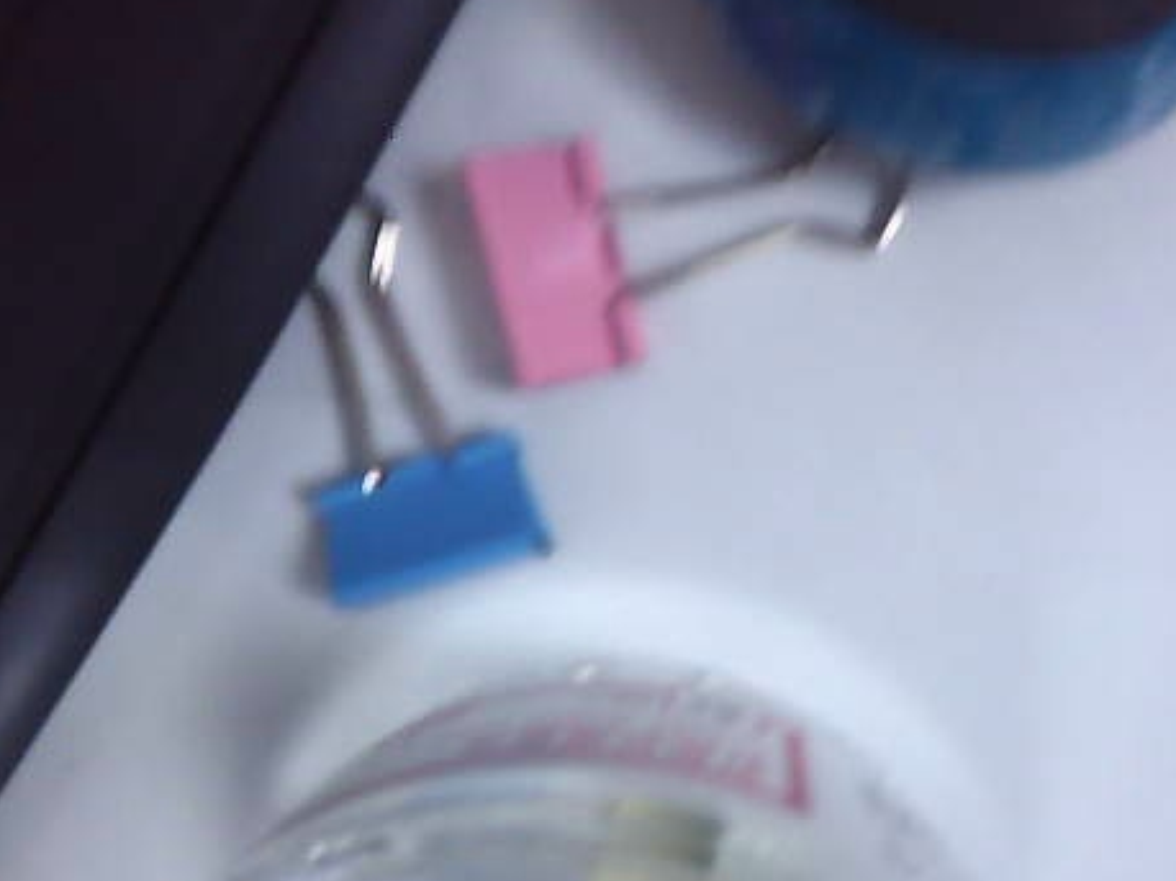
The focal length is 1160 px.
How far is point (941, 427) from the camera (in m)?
0.130
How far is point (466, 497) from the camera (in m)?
0.134
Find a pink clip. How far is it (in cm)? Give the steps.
Position in the image: (571, 322)
Edges: (527, 147), (583, 374)
Size in the image = sqrt((583 - 527)^2 + (374 - 147)^2) = 234 px
Real size ≈ 2.5 cm
Distance from the camera = focal length * real size / size in the image = 1160 * 2.5 / 234 = 12.4 cm
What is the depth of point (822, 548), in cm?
13.4
